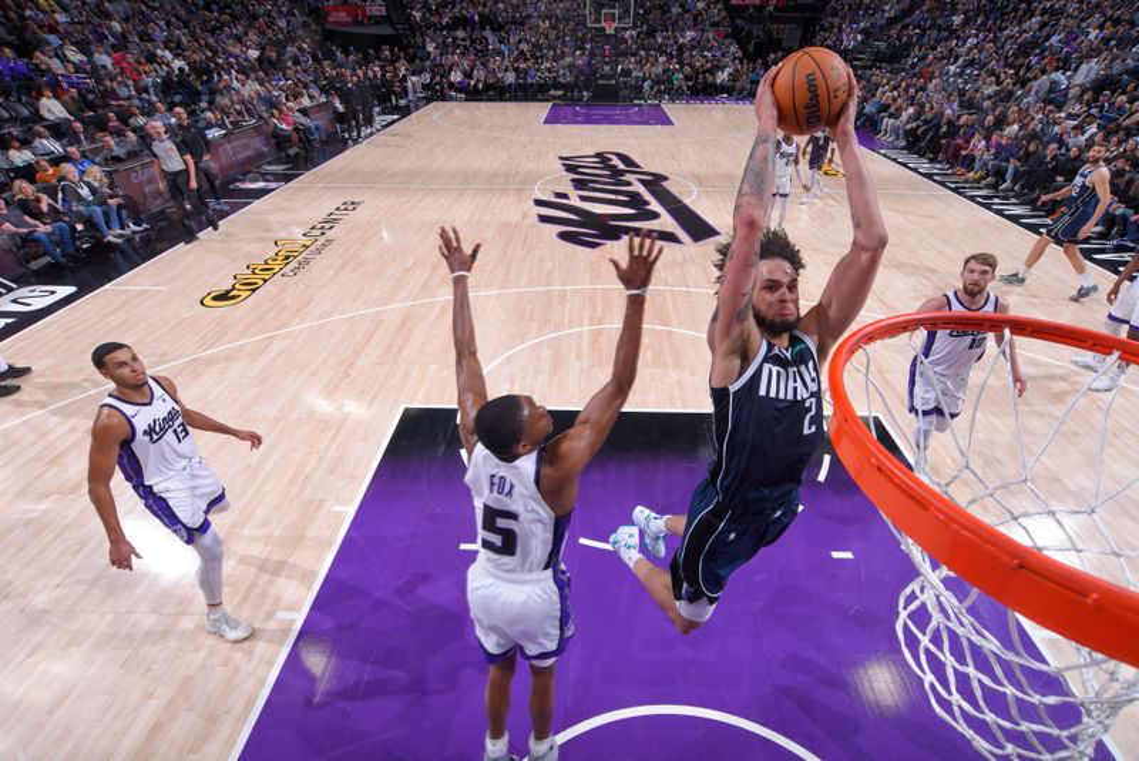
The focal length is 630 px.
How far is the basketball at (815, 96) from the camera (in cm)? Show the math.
Edges: (810, 46), (810, 134)
True span ≈ 33.2 cm
Apparent span = 134 − 46 = 88 px
Depth = focal length × true span / apparent span = 630 × 33.2 / 88 = 237.7 cm
